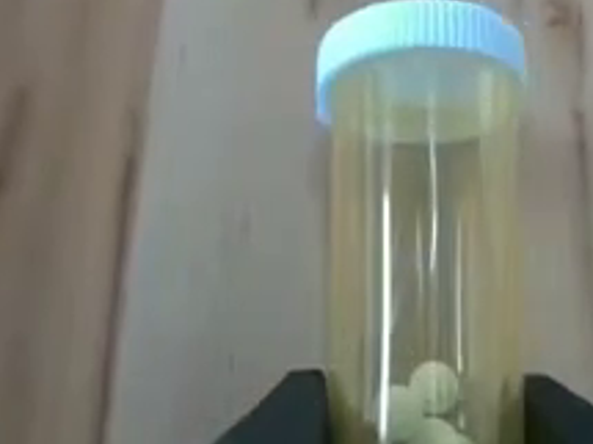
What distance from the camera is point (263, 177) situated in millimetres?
123

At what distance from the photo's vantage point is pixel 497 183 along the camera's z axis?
4.17 inches

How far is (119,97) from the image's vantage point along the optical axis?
12.9 centimetres

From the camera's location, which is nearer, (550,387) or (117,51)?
(550,387)

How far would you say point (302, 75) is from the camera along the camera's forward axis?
0.423 ft

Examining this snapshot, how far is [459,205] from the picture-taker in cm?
10.4

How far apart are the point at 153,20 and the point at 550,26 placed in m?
0.06

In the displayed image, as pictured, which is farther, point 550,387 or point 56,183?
point 56,183

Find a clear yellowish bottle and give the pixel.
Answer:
[423,285]

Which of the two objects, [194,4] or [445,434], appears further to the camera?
[194,4]

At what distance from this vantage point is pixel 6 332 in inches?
4.60

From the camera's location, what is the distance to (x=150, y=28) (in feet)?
0.44

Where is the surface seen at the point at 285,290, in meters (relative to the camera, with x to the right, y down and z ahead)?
(-0.001, 0.009, 0.117)

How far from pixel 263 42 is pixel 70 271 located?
43 mm

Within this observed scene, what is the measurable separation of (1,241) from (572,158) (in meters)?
0.08

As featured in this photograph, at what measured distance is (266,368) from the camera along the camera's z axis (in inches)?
4.45

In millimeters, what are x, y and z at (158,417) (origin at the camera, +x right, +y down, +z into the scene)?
(-17, 24, 111)

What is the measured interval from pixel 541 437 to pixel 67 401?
5.9cm
